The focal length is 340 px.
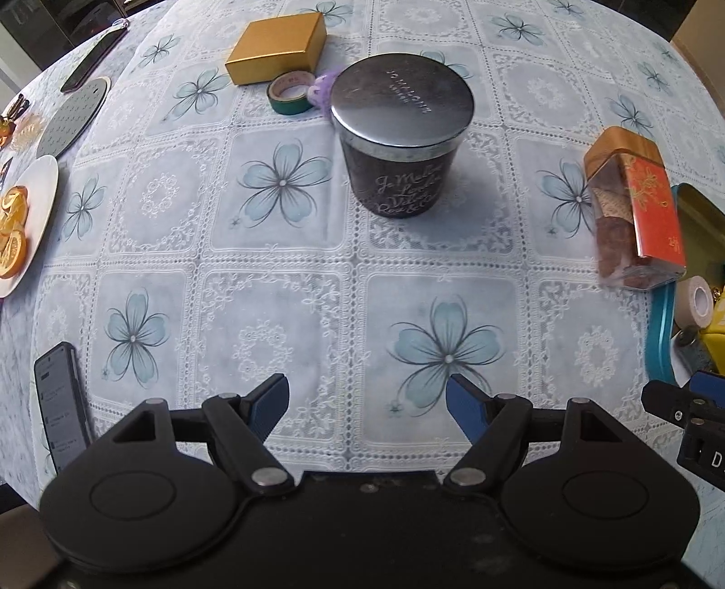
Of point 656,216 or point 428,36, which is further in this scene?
point 428,36

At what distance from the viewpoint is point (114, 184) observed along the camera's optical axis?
265 mm

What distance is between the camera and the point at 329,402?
0.714 feet

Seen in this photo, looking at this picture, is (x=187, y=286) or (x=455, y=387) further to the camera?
(x=187, y=286)

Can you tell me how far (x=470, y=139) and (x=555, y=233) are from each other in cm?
10.6

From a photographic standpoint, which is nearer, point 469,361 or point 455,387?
point 455,387

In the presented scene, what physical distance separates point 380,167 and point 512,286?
0.419ft

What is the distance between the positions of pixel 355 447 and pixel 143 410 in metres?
0.157

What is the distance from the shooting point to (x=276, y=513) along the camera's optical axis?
0.050 metres

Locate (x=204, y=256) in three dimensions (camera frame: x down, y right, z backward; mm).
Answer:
(-34, -130, -243)

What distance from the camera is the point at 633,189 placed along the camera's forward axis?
17.9cm

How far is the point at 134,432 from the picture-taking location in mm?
74

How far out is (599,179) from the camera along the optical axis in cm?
22.0

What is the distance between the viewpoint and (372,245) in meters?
0.239

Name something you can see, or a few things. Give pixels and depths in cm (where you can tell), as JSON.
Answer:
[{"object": "gold box", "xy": [276, 47], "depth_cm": 24.6}, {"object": "tin", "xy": [635, 204], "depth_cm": 17.7}, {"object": "phone", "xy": [61, 403]}, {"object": "jar", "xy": [399, 135], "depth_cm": 15.4}, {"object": "green tape ring", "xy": [291, 92]}, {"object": "plush", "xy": [319, 91], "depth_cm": 23.9}]

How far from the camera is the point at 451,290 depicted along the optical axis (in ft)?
0.755

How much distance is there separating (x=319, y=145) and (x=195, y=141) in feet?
0.418

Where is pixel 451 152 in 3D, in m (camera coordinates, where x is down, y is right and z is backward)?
(-0.079, 0.044, -0.168)
